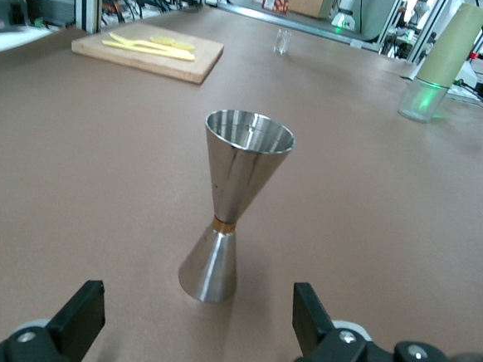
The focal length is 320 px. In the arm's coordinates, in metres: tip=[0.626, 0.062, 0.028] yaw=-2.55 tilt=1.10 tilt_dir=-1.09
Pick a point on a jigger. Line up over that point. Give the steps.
Jigger: at (209, 274)
Where the gripper would land: (189, 331)
Gap right in the image ≈ 0.009 m
Gap up in the image ≈ 0.031 m
Image right, in the arm's axes = (cos(yaw), sin(yaw)) = (cos(-2.55), sin(-2.55)) = (-0.830, -0.558)
Image up, in the arm's axes = (-sin(yaw), cos(yaw)) = (0.558, -0.830)
Move = gap right · image right + gap up · image up = 0.009 · (-0.830, -0.558) + 0.031 · (0.558, -0.830) = (0.010, -0.031) m
New position = tip + move = (0.626, 0.062) + (0.010, -0.031) = (0.636, 0.031) m
Distance to move = √(0.010² + (-0.031)²) = 0.033 m
Lined up already (within 0.02 m)? 0.033 ≥ 0.02, so no
